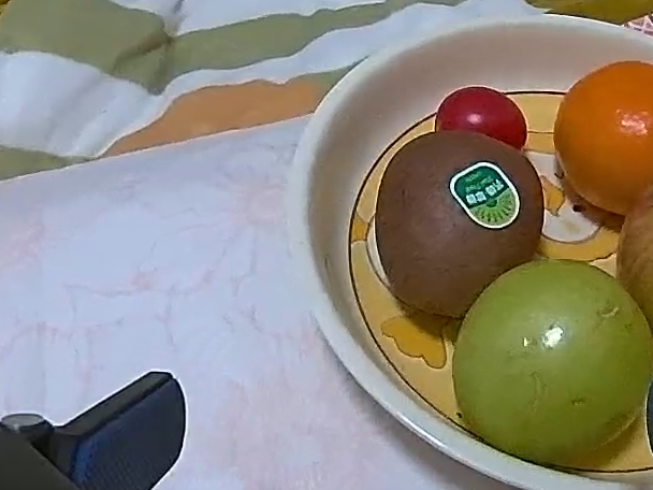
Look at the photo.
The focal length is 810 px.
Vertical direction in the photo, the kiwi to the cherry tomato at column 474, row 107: up.
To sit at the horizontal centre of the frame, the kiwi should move left.
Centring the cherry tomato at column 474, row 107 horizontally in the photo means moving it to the left.
